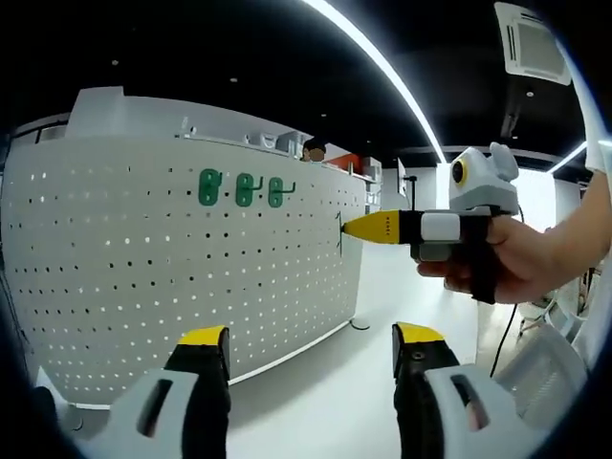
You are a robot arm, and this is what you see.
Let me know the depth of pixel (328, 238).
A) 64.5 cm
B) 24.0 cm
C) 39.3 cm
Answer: C) 39.3 cm
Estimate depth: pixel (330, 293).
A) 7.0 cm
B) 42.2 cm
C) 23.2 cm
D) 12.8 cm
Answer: B) 42.2 cm
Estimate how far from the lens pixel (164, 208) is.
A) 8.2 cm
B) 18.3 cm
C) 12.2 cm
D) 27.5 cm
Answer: B) 18.3 cm
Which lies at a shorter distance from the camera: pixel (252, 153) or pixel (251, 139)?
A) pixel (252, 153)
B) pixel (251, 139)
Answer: A) pixel (252, 153)
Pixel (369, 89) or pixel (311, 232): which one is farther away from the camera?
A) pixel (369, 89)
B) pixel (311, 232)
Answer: A) pixel (369, 89)
